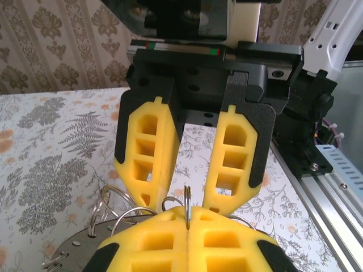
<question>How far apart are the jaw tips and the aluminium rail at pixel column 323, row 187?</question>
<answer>~36.0 centimeters</answer>
